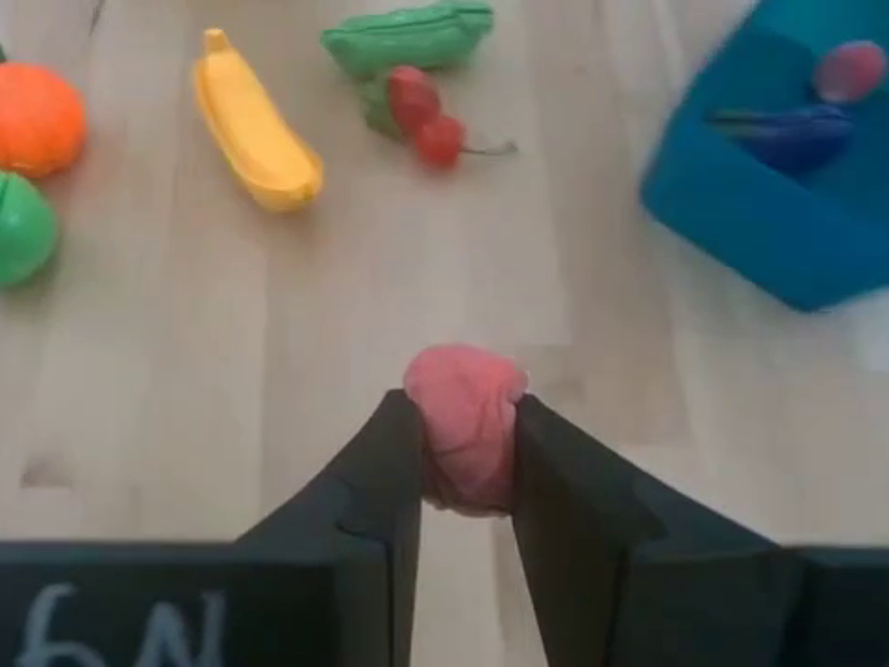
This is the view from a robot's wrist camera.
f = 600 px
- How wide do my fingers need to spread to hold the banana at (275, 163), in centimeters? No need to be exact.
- 3 cm
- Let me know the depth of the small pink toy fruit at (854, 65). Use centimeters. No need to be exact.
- 32 cm
